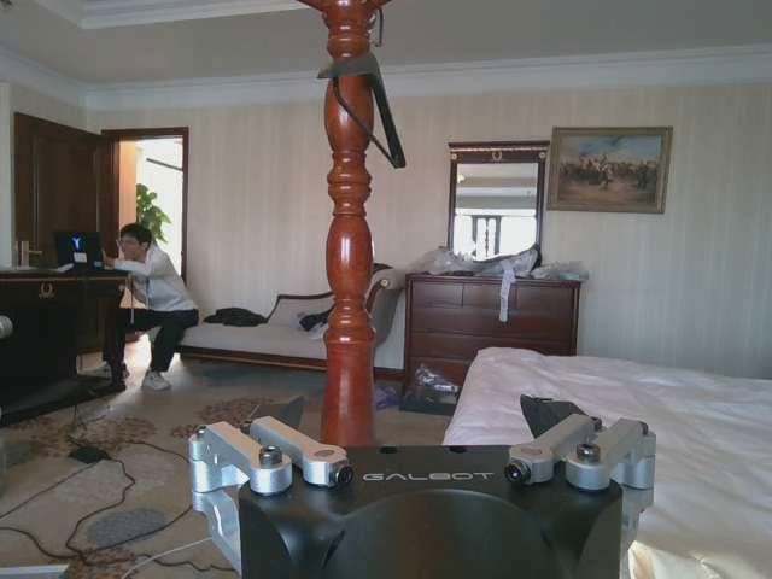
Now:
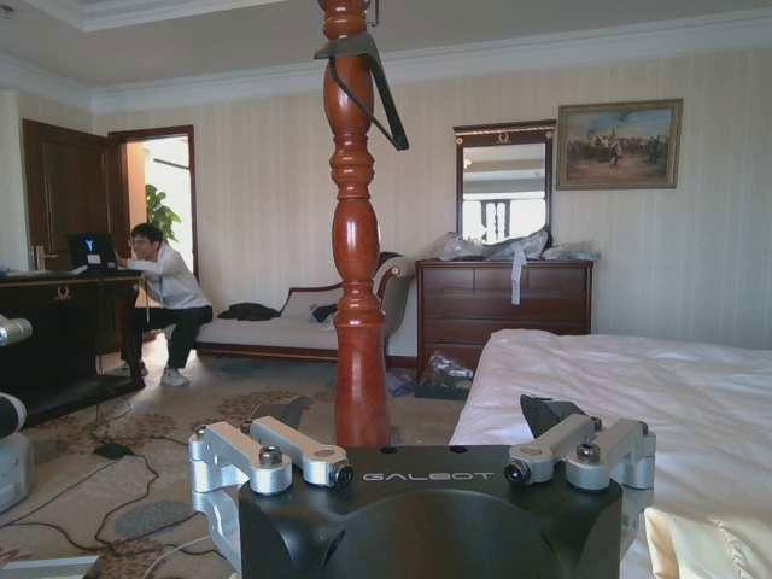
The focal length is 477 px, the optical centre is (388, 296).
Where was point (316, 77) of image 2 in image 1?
[315, 87]
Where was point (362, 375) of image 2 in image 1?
[350, 392]
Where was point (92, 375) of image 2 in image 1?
[71, 375]
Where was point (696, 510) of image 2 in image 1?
[678, 542]
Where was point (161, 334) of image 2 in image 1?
[144, 336]
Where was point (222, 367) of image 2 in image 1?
[205, 372]
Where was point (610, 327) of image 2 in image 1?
[596, 349]
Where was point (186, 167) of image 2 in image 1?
[179, 168]
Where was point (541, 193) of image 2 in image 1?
[531, 211]
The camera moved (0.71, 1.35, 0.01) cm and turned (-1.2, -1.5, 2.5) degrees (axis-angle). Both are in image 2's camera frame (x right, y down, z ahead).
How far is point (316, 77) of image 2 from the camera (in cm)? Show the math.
In image 1: (315, 87)
Lens distortion: small
Without the rotation = (315, 87) rotated by (1.2, 1.5, -2.5) degrees = (318, 79)
Parallax in x = 318 - 316 = 2 px, too small to triangulate
Depth ~ 394.6 cm
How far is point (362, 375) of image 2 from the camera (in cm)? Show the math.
In image 1: (350, 392)
Lens distortion: small
Without the rotation = (350, 392) rotated by (1.2, 1.5, -2.5) degrees = (367, 383)
Parallax in y = 383 - 375 = 8 px, too small to triangulate
Depth ~ 79.3 cm
